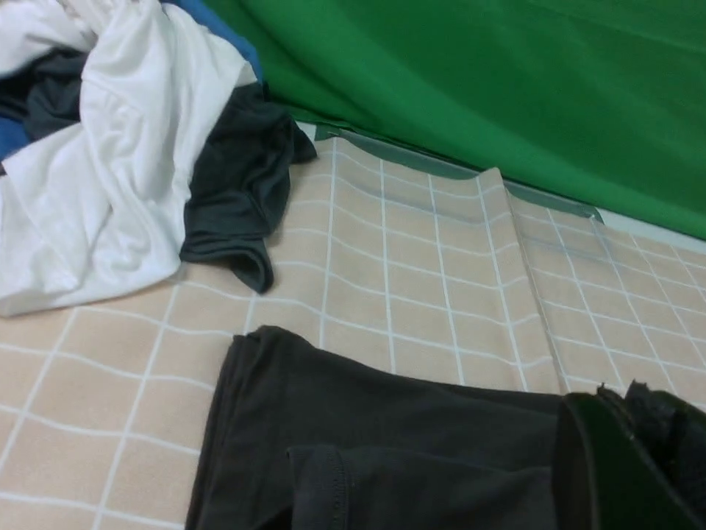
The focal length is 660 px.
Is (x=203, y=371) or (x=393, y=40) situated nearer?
(x=203, y=371)

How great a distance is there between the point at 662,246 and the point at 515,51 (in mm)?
245

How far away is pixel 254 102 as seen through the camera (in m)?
0.51

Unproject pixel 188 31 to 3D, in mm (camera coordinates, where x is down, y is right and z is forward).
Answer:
(-172, -121, 495)

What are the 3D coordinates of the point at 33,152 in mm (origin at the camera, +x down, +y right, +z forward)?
(-71, -201, 424)

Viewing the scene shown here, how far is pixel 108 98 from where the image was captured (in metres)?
0.44

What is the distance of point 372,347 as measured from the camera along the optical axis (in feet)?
1.40

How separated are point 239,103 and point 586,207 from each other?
0.37 m

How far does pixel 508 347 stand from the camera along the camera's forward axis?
0.46 m

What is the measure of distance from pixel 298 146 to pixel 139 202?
0.577ft

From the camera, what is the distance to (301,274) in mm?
460

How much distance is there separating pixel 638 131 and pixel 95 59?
48.6 centimetres

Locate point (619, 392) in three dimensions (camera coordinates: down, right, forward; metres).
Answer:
(0.090, 0.187, 0.464)

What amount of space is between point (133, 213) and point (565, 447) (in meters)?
0.36

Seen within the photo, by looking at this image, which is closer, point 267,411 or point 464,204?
point 267,411

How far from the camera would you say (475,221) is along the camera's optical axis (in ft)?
1.91

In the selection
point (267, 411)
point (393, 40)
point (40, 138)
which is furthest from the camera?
point (393, 40)

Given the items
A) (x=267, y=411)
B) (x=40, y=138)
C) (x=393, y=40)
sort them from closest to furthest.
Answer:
(x=267, y=411) < (x=40, y=138) < (x=393, y=40)

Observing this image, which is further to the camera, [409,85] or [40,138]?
[409,85]

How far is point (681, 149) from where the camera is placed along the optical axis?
0.65 m

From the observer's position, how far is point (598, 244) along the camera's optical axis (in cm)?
62.3

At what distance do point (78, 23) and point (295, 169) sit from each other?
0.19m

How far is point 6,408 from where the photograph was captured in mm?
326
